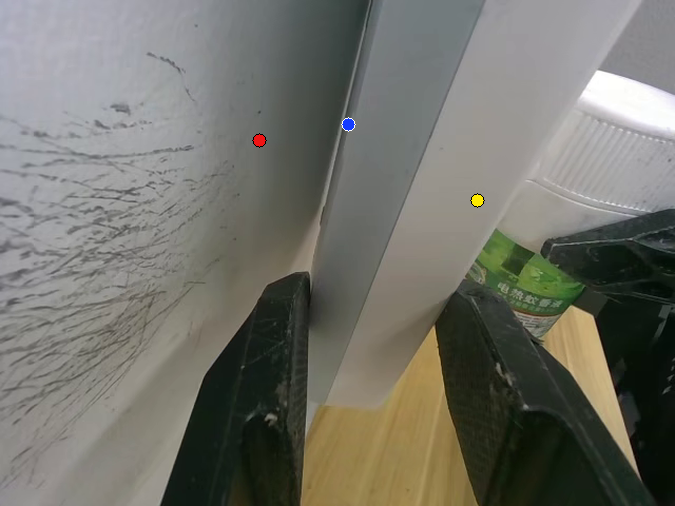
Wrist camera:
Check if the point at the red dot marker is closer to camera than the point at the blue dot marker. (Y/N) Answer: N
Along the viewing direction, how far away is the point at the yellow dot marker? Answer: From the lens, the point at the yellow dot marker is about 0.07 m away.
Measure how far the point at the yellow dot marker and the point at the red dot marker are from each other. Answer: The direct distance between the point at the yellow dot marker and the point at the red dot marker works out to 0.05 m.
